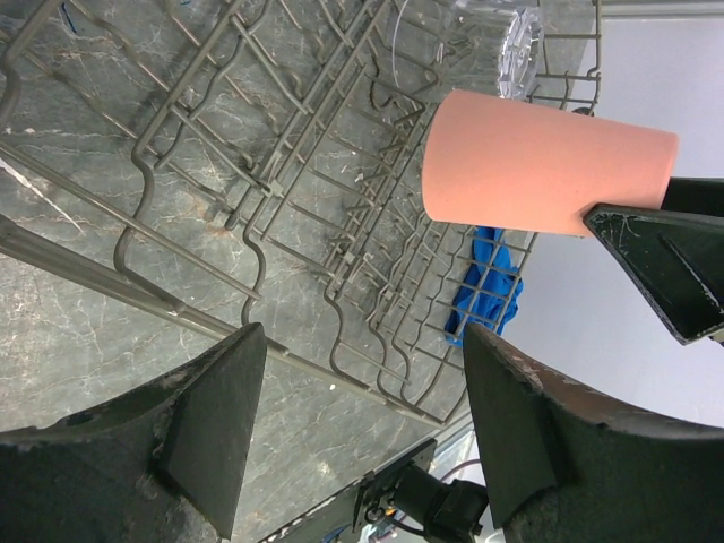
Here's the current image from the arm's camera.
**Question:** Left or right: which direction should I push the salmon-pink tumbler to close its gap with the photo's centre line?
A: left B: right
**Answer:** A

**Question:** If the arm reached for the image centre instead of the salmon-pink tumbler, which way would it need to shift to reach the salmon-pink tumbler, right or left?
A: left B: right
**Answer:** B

